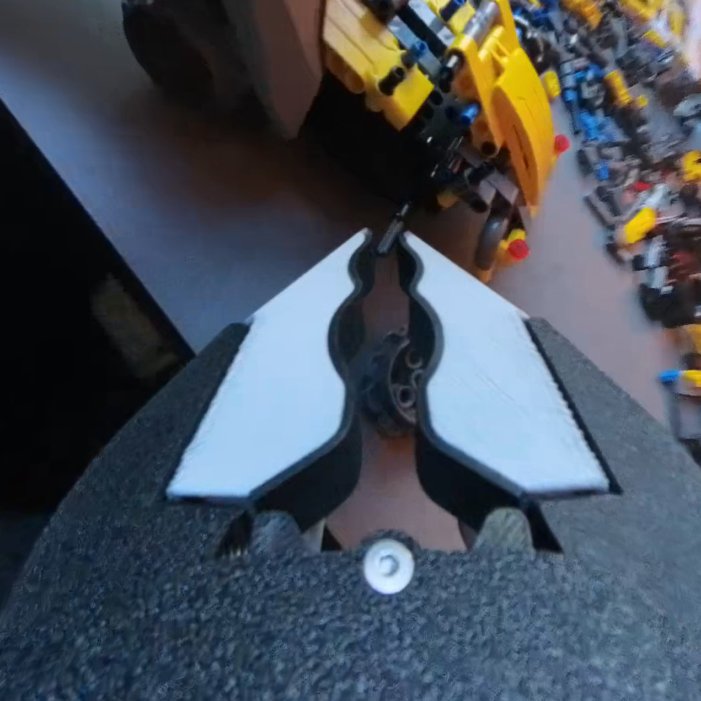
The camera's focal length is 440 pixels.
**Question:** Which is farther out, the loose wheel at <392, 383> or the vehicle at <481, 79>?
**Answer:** The loose wheel.

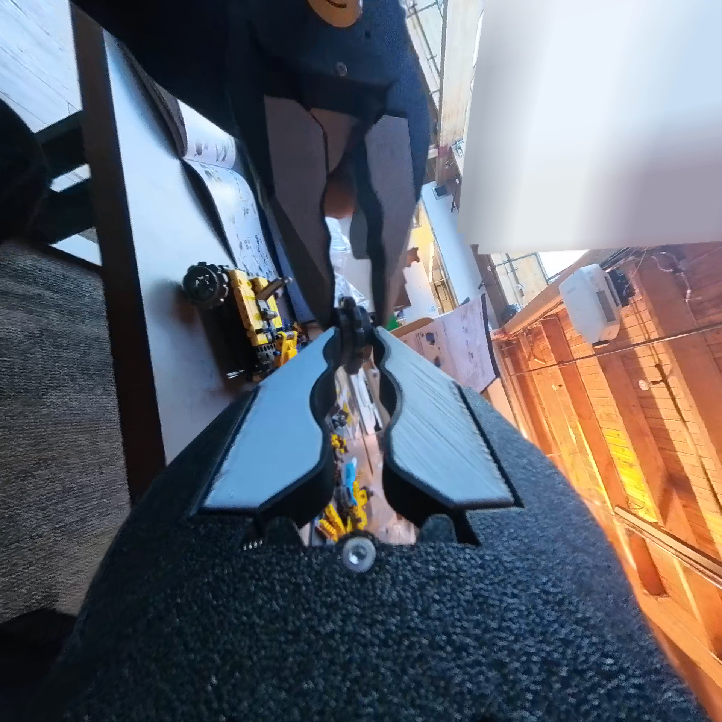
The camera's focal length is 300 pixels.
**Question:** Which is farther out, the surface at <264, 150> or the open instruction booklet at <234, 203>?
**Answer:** The open instruction booklet at <234, 203>.

